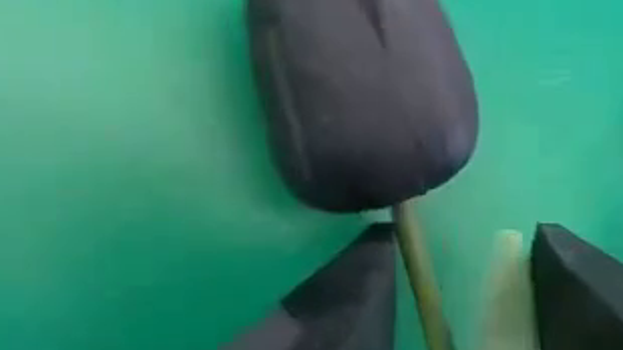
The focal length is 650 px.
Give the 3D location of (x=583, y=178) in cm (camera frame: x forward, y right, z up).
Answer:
(13.0, 5.7, -0.1)

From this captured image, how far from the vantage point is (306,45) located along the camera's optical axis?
92 mm

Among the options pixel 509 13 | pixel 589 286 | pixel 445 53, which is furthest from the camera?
pixel 509 13

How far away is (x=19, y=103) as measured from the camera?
0.104 meters

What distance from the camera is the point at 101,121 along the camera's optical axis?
4.20 inches

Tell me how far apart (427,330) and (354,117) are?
0.131 feet

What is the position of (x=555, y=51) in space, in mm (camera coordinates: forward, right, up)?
(130, 51, 26)

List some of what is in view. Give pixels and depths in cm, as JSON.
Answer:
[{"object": "black tulip", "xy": [360, 73], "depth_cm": 9.2}]

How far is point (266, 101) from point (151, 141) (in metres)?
0.022

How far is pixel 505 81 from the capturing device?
0.126 m

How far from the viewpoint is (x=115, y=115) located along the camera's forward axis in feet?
0.352

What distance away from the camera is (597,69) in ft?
0.435

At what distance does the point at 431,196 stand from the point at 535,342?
0.139ft

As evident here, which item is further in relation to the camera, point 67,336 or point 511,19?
point 511,19

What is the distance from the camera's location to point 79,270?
0.344 ft

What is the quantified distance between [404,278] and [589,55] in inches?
2.50

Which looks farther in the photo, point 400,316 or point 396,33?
point 400,316

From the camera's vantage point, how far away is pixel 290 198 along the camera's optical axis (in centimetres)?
11.4
